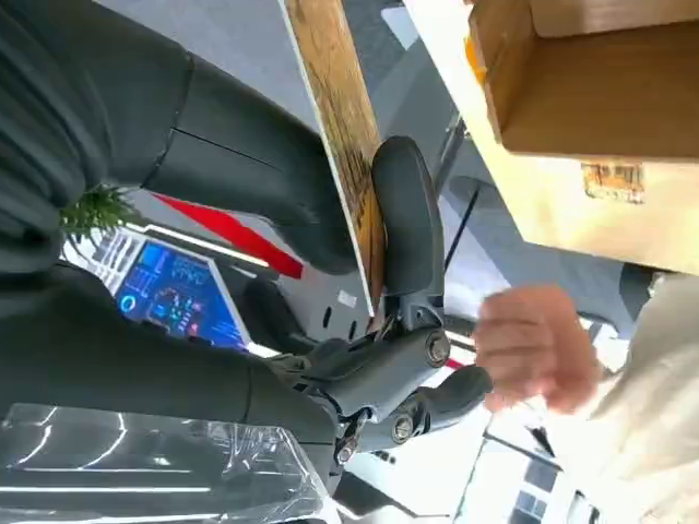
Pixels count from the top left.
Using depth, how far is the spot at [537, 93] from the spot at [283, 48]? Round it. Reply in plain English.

A straight line from the spot at [537, 93] to the spot at [283, 48] would be 1.8 metres long.

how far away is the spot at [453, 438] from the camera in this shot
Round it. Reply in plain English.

In this image, the depth of the spot at [453, 438] is roughly 4.8 metres.

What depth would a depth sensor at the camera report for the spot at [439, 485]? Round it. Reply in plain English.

The range from the camera to the spot at [439, 485] is 4.6 metres.

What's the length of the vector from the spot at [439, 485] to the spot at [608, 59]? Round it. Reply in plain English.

The spot at [439, 485] and the spot at [608, 59] sit about 5.0 metres from each other.

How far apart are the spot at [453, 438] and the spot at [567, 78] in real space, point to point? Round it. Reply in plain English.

Between the spot at [453, 438] and the spot at [567, 78], the distance is 5.1 metres.

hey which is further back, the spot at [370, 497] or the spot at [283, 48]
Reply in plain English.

Of the spot at [370, 497] and the spot at [283, 48], the one farther from the camera is the spot at [370, 497].

